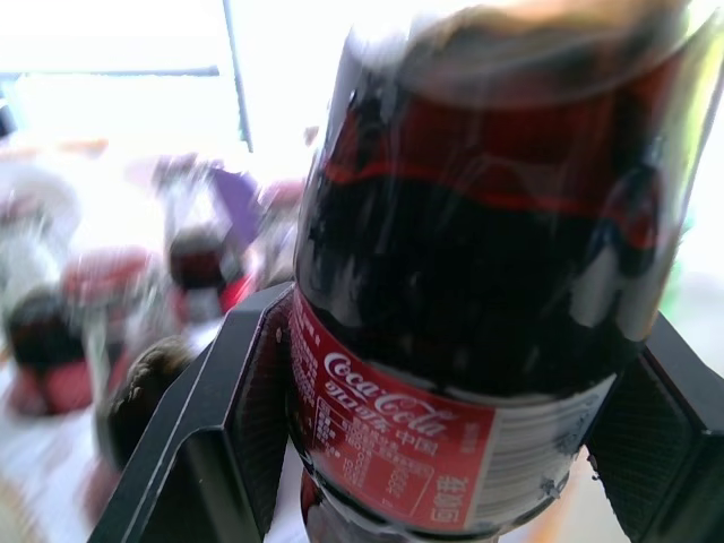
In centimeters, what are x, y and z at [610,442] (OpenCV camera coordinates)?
(3.9, 2.7, 6.8)

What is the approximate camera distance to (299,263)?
0.205 feet

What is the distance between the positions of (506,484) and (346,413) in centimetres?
2.4

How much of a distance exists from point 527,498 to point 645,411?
0.021m

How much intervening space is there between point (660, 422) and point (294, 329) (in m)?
0.052

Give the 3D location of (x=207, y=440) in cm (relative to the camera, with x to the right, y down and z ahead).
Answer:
(-1.9, 2.2, 5.7)

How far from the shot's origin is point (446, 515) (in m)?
0.061

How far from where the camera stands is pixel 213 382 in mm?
62

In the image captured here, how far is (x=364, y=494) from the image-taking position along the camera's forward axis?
0.207 feet

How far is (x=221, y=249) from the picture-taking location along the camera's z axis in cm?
26.9

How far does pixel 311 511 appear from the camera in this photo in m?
0.082

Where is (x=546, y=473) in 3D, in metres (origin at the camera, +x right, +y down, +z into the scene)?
(0.027, 0.029, 0.063)

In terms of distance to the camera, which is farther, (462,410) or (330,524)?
(330,524)

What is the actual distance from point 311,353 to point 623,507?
2.07 inches

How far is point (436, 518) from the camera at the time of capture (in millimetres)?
61

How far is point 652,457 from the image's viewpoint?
61 millimetres

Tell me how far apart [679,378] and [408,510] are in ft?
0.136

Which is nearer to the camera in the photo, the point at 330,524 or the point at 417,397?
the point at 417,397

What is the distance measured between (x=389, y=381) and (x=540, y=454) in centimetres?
2.4

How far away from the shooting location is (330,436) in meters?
0.063
